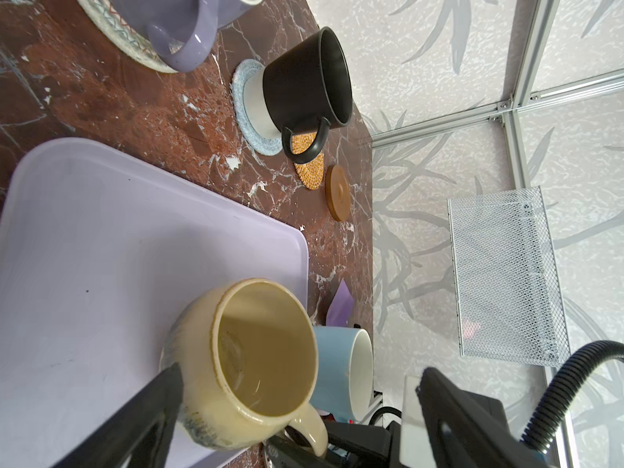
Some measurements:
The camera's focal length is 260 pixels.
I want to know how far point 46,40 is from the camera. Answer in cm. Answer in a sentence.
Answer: The depth of point 46,40 is 14.8 centimetres.
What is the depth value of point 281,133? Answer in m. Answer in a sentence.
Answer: Relative to the camera, point 281,133 sits at a depth of 0.319 metres.
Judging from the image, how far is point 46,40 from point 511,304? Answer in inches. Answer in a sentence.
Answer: The real-world distance between point 46,40 and point 511,304 is approximately 33.2 inches.
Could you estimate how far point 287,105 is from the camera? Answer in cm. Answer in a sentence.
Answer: Seen from the camera, point 287,105 lies at a depth of 26.9 centimetres.
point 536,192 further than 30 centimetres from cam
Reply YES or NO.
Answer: YES
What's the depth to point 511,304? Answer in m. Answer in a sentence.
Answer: From where the picture was taken, point 511,304 is about 0.646 metres away.
